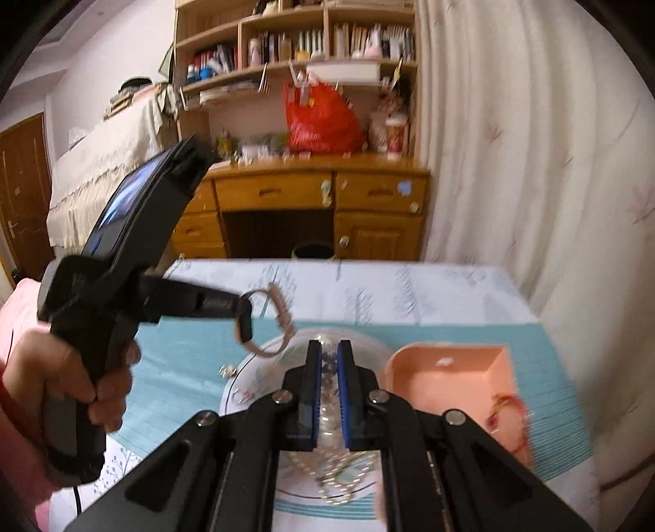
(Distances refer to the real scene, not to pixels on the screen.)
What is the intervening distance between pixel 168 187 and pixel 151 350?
27.9 centimetres

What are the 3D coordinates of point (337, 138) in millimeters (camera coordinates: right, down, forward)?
(38, -588, 908)

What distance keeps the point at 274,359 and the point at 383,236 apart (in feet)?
2.58

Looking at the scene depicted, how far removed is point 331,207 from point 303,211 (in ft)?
1.26

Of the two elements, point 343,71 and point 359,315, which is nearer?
point 359,315

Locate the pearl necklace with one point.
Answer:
(328, 413)

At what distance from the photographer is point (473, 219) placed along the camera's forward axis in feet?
1.76

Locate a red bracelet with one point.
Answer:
[506, 413]

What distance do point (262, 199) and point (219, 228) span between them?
262 millimetres

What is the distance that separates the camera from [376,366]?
263mm

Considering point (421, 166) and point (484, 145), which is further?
point (421, 166)

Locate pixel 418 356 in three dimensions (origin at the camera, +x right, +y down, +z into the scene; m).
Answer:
(0.092, 0.076, 0.236)

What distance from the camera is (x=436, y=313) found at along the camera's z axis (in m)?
0.32

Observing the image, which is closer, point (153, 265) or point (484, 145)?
point (153, 265)

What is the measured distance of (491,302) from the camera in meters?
0.33

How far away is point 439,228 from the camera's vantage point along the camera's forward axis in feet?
2.42

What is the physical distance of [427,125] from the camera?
77.3 centimetres

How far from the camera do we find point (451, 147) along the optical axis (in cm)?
59.3

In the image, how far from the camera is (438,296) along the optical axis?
0.35 meters
